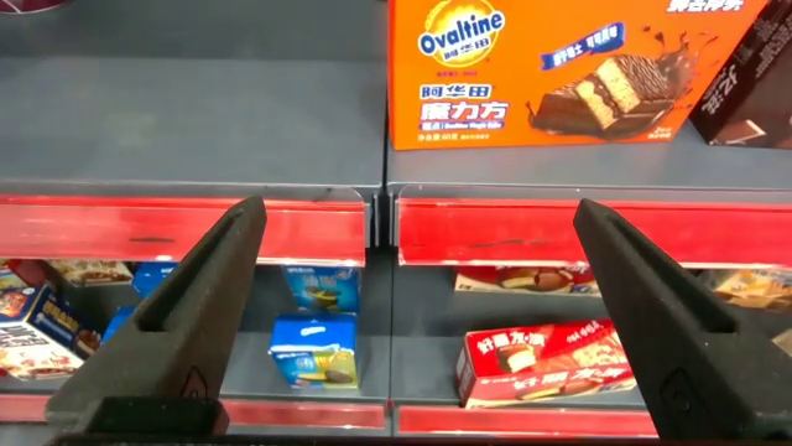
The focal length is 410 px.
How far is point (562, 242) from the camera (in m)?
0.246
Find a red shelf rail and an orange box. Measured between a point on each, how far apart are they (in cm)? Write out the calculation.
Red shelf rail: pixel (136, 228), depth: about 24.1 cm
Orange box: pixel (576, 72), depth: about 22.1 cm
Gap across the image: about 26.7 cm
Depth gap = 24.1 - 22.1 = 2.0 cm
Total distance = sqrt(gap across the image^2 + depth gap^2) = sqrt(26.7^2 + 2.0^2) = 26.8 cm
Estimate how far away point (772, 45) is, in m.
0.219
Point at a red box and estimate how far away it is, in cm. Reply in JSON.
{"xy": [524, 364], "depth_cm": 49.7}
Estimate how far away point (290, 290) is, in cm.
66.0
